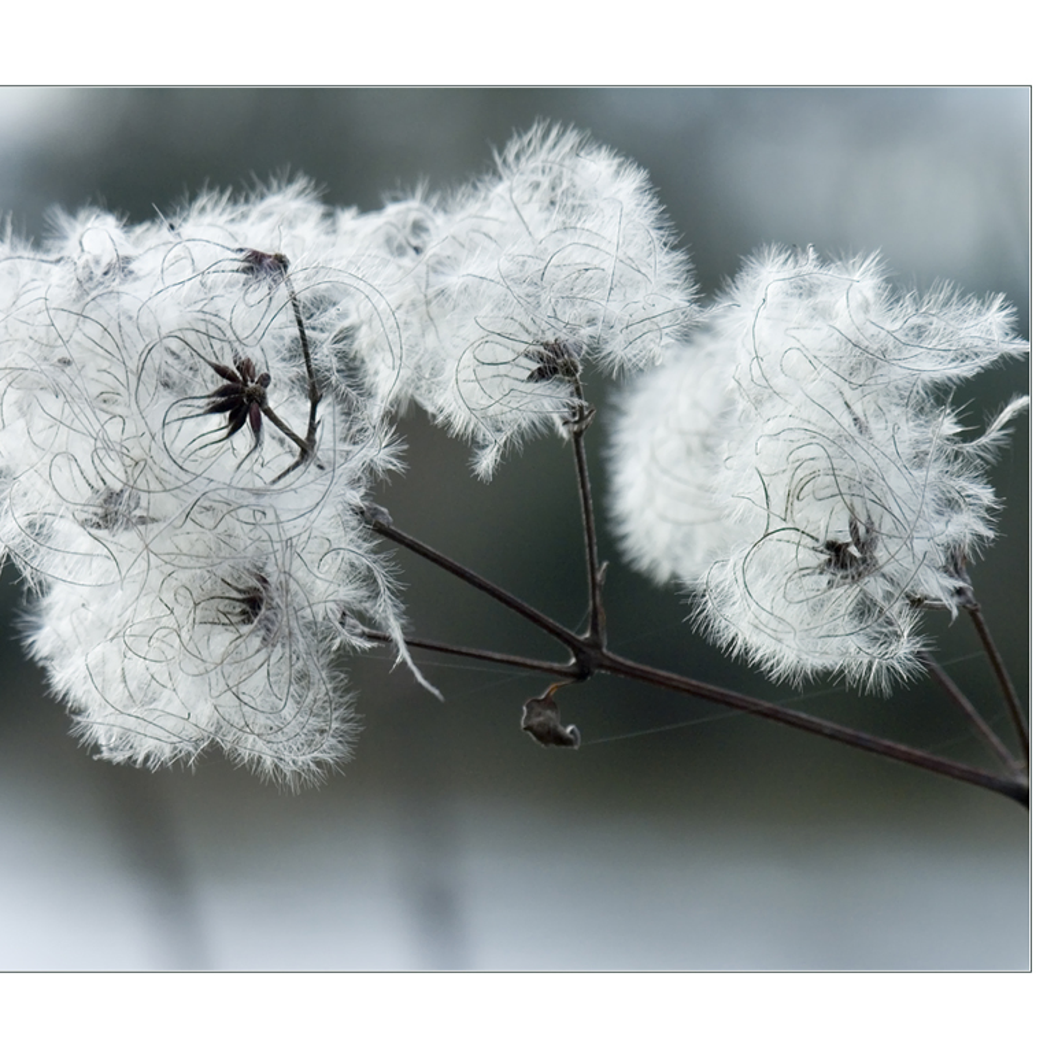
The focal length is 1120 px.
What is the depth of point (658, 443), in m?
0.17
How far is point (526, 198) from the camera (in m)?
0.13
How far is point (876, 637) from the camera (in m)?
0.12
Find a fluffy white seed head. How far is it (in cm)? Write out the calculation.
Pixel: (173, 473)
Edges: (91, 214), (272, 773)
Size in the image = √((272 − 91)² + (773 − 214)²) = 588 px
Real size ≈ 5.9 cm
Depth = focal length × real size / size in the image = 1120 × 5.9 / 588 = 11.2 cm
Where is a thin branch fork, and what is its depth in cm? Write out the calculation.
Pixel: (670, 681)
Edges: (363, 511), (1027, 802)
Size in the image = √((1027 − 363)² + (802 − 511)²) = 725 px
Real size ≈ 7.7 cm
Depth = focal length × real size / size in the image = 1120 × 7.7 / 725 = 11.9 cm
